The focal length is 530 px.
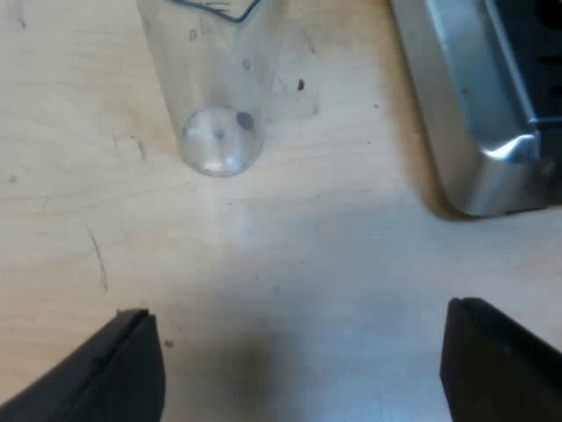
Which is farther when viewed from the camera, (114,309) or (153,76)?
(153,76)

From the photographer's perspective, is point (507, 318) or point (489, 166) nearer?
point (507, 318)

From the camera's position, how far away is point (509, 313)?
0.805 feet

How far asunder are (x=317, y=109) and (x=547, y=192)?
116 millimetres

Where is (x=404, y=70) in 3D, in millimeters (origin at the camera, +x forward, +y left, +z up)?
(289, -63, 83)

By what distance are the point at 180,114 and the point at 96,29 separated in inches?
3.71

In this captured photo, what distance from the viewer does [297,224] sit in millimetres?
251

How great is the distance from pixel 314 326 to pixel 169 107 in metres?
0.114

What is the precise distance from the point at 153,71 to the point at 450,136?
15.0 cm

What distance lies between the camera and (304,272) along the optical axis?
24.2 cm

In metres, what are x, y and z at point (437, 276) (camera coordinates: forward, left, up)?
(0.248, -0.070, -0.024)

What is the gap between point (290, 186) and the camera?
257mm

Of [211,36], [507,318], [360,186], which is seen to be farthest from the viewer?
[360,186]

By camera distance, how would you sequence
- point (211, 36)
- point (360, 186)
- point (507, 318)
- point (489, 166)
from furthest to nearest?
point (360, 186) → point (489, 166) → point (211, 36) → point (507, 318)

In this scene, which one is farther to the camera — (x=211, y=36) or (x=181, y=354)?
(x=181, y=354)

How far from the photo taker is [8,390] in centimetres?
21.3

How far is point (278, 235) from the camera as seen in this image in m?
0.248

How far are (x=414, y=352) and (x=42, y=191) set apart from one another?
0.182 metres

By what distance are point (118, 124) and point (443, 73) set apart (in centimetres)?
15.3

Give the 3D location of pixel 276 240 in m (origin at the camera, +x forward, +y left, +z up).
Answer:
(0.247, 0.005, -0.008)

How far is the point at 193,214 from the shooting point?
247mm

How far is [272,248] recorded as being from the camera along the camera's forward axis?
9.65 inches

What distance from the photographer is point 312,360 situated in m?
0.229
